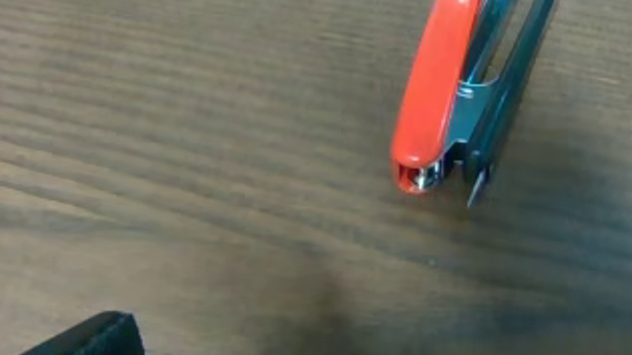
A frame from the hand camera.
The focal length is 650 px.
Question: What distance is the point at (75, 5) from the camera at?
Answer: 25.9 cm.

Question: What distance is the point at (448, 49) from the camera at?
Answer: 19.7 cm.

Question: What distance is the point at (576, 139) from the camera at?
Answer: 20.0 cm.

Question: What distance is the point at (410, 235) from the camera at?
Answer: 19.7 cm.

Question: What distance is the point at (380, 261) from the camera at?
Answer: 19.5 cm.

